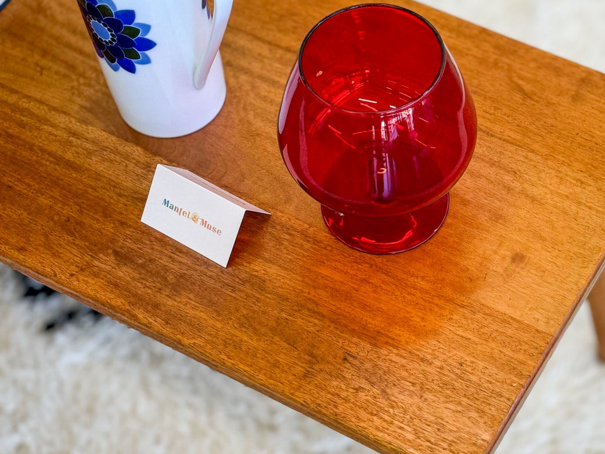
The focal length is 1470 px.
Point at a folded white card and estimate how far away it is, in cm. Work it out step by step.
Position in the image: (195, 213)
Opposite edges: (152, 187), (236, 236)
Apparent span = sqrt((236 - 152)**2 + (236 - 187)**2) = 97 px
Real span ~ 9.1 cm
Depth = focal length * real span / apparent span = 1470 * 9.1 / 97 = 137.9 cm
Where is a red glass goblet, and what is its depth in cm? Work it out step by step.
Position in the image: (377, 126)
Opposite edges: (365, 5), (390, 253)
Apparent span = sqrt((390 - 365)**2 + (253 - 5)**2) = 249 px
Real span ~ 22.2 cm
Depth = focal length * real span / apparent span = 1470 * 22.2 / 249 = 131.1 cm
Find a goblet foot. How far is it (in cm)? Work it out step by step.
Position in the image: (388, 228)
Opposite edges: (334, 233), (445, 220)
Apparent span = sqrt((445 - 334)**2 + (233 - 220)**2) = 112 px
Real span ~ 10.6 cm
Depth = focal length * real span / apparent span = 1470 * 10.6 / 112 = 139.1 cm
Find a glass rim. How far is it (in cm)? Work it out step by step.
Position in the image: (371, 7)
Opposite edges: (297, 62), (445, 55)
Apparent span = sqrt((445 - 297)**2 + (62 - 55)**2) = 148 px
Real span ~ 12.5 cm
Depth = focal length * real span / apparent span = 1470 * 12.5 / 148 = 124.2 cm
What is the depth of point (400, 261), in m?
1.39
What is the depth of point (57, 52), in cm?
152.0
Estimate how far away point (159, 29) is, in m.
1.34
